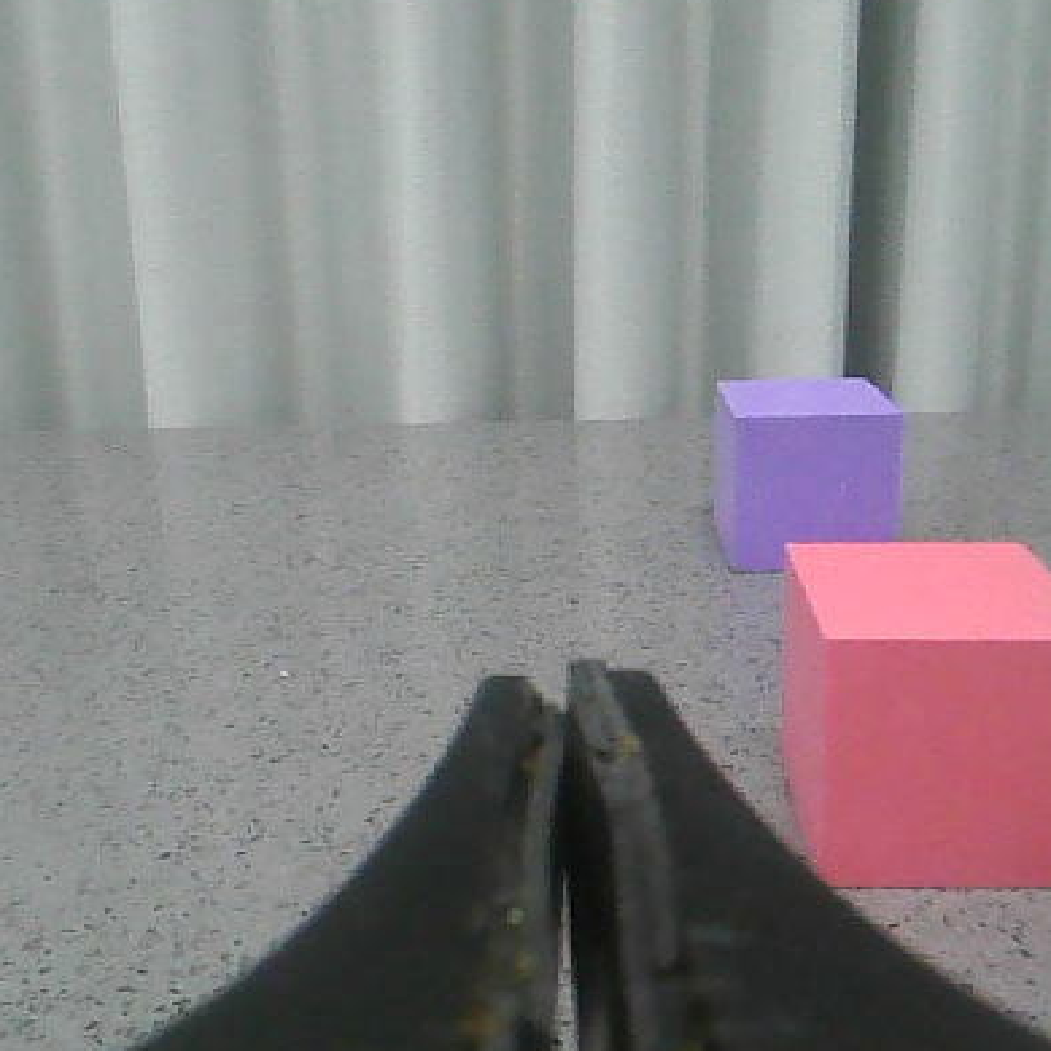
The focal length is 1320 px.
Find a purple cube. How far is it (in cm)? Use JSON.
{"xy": [807, 451], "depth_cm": 47.7}
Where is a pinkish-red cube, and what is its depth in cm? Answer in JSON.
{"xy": [944, 661], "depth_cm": 28.1}
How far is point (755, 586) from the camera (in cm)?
47.4
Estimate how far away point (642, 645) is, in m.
0.43
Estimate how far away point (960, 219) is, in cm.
69.8
